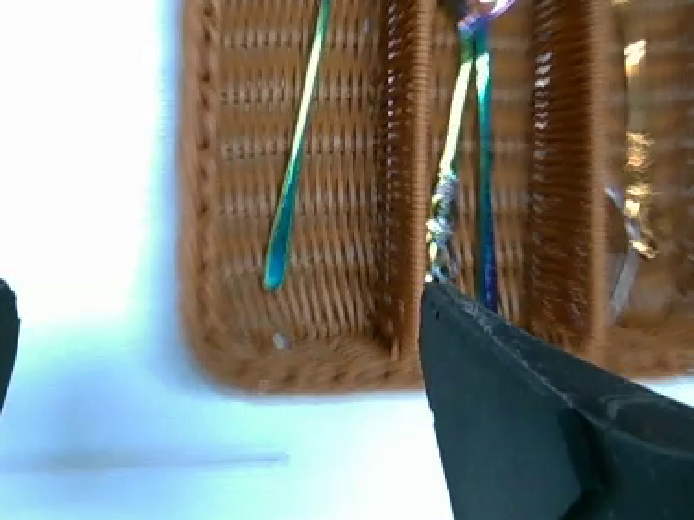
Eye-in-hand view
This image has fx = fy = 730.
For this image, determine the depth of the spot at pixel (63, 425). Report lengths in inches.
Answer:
Approx. 13.3 in.
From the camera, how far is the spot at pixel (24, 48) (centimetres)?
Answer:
Approx. 32.1 cm.
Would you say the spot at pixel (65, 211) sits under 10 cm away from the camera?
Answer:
No.
